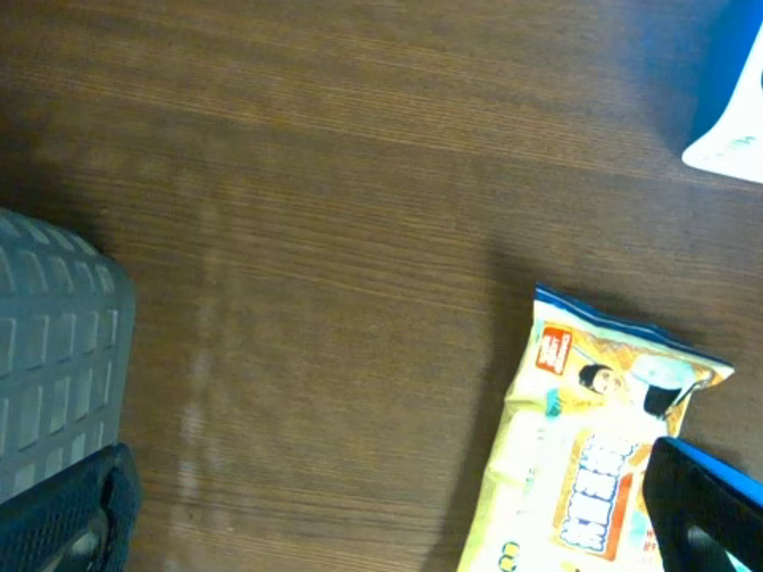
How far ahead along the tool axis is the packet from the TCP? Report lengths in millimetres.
183
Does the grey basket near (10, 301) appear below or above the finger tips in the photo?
above
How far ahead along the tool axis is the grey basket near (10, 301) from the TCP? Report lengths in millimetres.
113
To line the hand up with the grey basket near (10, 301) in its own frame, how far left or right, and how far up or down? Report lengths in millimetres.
left by 157 / down by 24
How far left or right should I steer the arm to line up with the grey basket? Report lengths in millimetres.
left by 157
